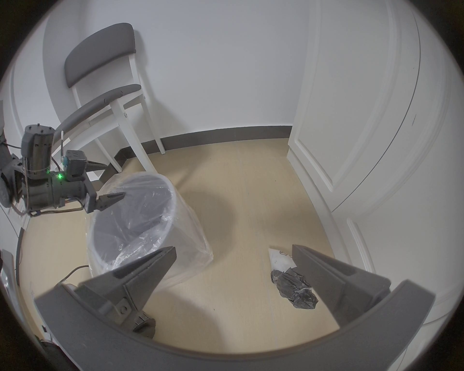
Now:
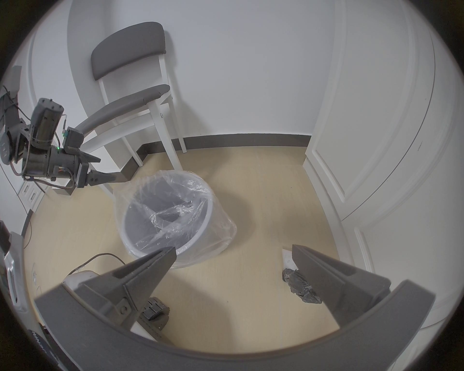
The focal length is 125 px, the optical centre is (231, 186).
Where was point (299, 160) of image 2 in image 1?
[282, 151]
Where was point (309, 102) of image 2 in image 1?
[289, 91]
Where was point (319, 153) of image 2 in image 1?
[302, 143]
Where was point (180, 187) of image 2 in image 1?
[147, 189]
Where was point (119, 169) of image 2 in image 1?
[98, 177]
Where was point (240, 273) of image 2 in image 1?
[225, 278]
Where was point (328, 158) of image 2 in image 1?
[311, 146]
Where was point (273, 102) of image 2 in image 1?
[250, 93]
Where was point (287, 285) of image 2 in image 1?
[276, 289]
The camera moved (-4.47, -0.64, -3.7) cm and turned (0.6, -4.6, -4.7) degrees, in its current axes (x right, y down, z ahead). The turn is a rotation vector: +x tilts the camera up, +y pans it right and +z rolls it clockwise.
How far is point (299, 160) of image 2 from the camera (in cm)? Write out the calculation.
Match in image 1: (282, 151)
Lens distortion: too large to triangulate
Depth ≈ 71.6 cm
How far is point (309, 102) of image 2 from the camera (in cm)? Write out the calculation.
Match in image 1: (289, 91)
Lens distortion: too large to triangulate
Depth ≈ 57.1 cm
